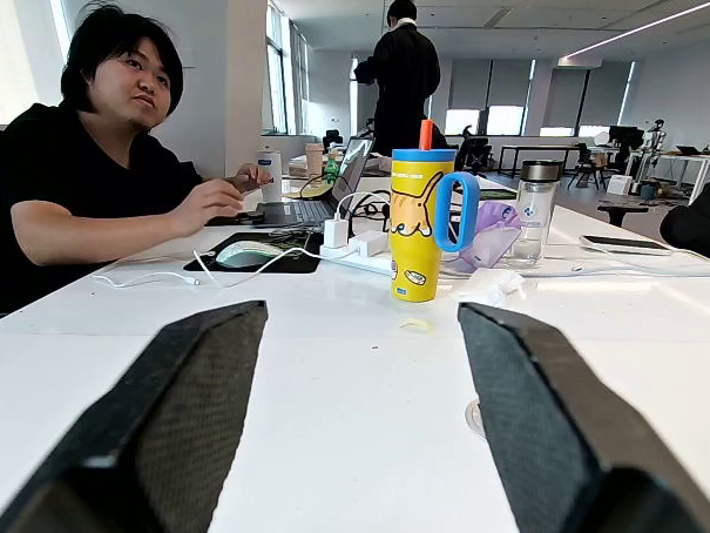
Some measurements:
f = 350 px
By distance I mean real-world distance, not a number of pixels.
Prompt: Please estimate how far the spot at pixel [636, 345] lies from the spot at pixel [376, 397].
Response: 31.9 cm

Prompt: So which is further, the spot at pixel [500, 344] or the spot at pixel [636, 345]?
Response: the spot at pixel [636, 345]

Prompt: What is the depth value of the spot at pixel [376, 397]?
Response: 31.6 cm

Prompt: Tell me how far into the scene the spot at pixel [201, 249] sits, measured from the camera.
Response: 75.6 cm

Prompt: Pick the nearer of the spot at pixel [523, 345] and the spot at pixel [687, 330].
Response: the spot at pixel [523, 345]

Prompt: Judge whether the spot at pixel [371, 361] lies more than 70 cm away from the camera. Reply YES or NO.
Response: NO

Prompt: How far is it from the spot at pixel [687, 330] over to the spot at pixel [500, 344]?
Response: 53.2 cm

